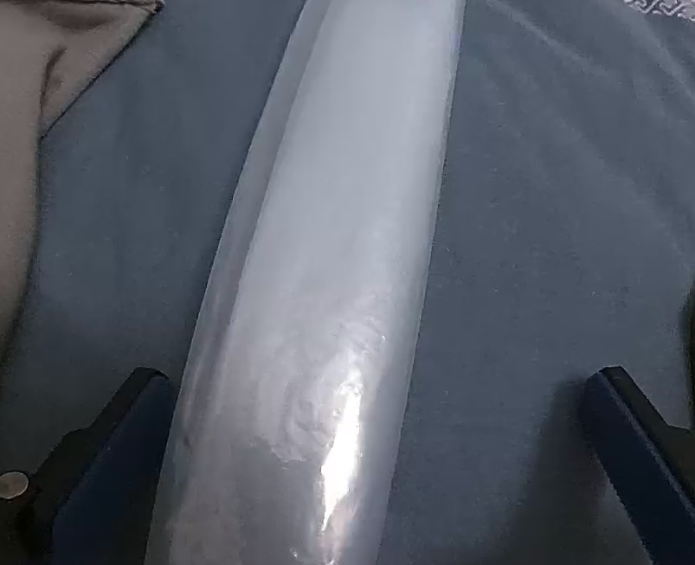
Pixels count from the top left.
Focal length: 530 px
far object the spot at x=144, y=295 vs the spot at x=121, y=420 - the spot at x=144, y=295
farther from lens, the spot at x=44, y=294 or the spot at x=674, y=536 - the spot at x=44, y=294
the spot at x=620, y=433 distance from viewpoint - 8.9 centimeters
the spot at x=158, y=444 camera range - 9.5 centimeters
sensor-to-spot at x=344, y=353 distance - 9.2 centimeters
